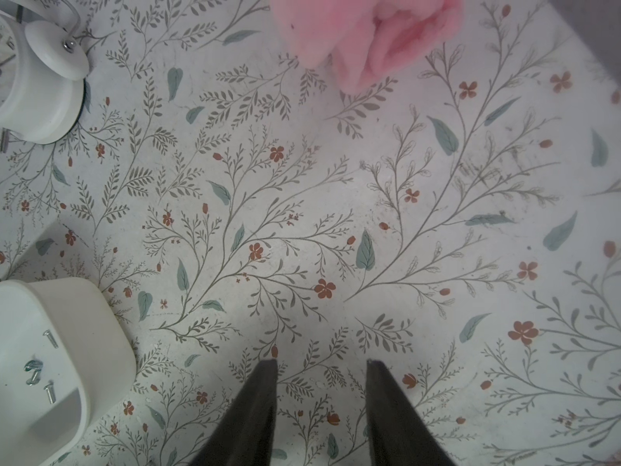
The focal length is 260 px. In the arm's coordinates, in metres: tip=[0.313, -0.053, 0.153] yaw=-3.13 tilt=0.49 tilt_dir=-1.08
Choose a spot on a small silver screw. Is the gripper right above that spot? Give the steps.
Small silver screw: at (49, 387)
Going straight down, the gripper lands at: (359, 284)
Gap right in the image ≈ -0.387 m
Gap up in the image ≈ -0.147 m
Image right, in the arm's axes = (cos(yaw), sin(yaw)) = (cos(-3.13), sin(-3.13)) = (-1.000, -0.012)
Image up, in the arm's axes = (-sin(yaw), cos(yaw)) = (0.012, -1.000)
Move = gap right * image right + gap up * image up = -0.387 * (-1.000, -0.012) + (-0.147) * (0.012, -1.000) = (0.385, 0.152) m
Goal = tip + move = (0.313, -0.053) + (0.385, 0.152) = (0.698, 0.099) m
Length of the move = sqrt(0.385^2 + 0.152^2) = 0.414 m
Lined up (within 0.02 m)? 0.414 >= 0.02, so no
